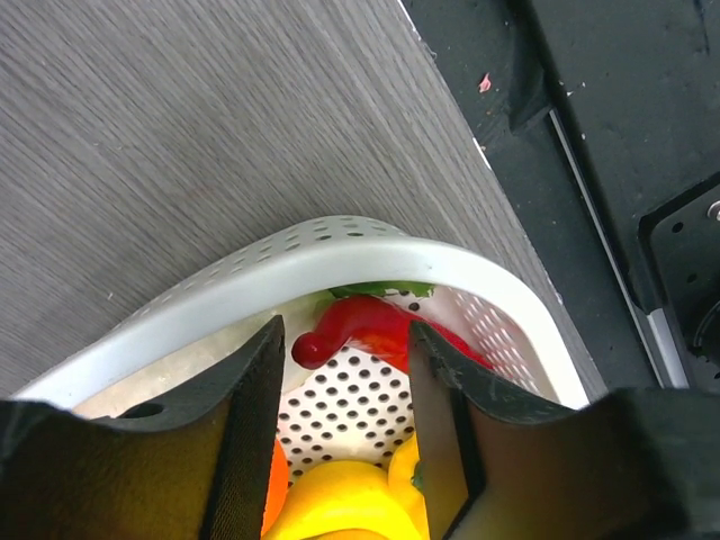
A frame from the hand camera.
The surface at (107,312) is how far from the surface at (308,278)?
5.5 in.
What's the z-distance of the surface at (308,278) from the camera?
4.5 in.
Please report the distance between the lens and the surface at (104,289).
7.8 in.
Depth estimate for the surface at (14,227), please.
7.0 in.
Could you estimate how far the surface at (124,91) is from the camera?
6.3 in.
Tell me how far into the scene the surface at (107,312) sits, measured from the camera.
8.0 in.
